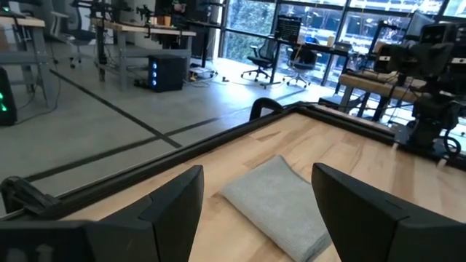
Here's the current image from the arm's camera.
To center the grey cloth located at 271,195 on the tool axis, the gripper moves 4.4 centimeters to the right and 15.7 centimeters down.
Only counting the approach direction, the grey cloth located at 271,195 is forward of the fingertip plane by 21.2 centimeters.
